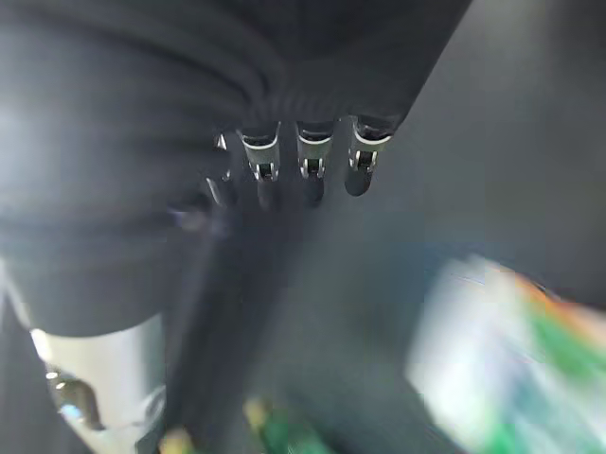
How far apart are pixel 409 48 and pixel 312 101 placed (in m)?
0.024

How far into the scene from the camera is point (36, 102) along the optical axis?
0.158 ft

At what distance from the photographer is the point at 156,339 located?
75 mm

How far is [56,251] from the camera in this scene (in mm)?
58

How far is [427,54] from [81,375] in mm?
102

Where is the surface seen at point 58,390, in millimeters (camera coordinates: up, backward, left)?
(-33, -66, 52)

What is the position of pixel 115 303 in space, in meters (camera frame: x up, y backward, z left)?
(-0.013, -0.064, 0.037)

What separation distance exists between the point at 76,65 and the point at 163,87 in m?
0.014

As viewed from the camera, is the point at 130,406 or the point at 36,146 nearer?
the point at 36,146

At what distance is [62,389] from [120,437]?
0.061ft

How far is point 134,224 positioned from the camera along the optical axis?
2.43 inches

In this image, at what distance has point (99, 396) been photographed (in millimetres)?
67

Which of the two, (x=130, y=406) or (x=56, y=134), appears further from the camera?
(x=130, y=406)

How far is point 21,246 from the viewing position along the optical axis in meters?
0.055

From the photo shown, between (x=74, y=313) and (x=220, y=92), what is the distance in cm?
5.5

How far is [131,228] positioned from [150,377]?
0.039 m

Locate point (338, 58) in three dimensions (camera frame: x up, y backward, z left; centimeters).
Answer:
(3.9, -6.4, -1.1)

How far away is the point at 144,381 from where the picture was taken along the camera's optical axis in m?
0.074

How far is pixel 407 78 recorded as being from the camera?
70mm

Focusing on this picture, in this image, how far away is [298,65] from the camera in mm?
64
